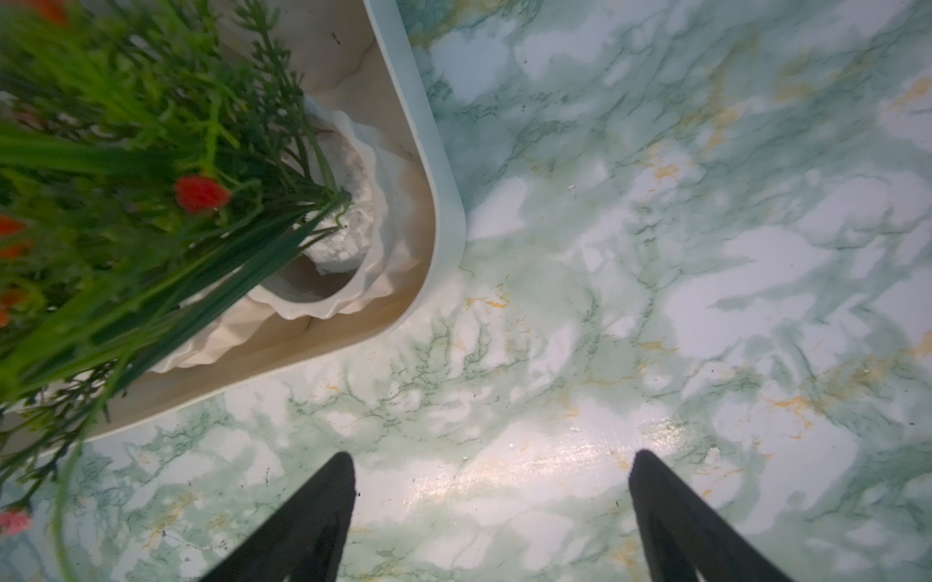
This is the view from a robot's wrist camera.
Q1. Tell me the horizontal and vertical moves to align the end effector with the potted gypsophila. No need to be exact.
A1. Move the gripper 79mm left and 72mm up.

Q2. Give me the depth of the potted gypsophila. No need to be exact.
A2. About 81mm.

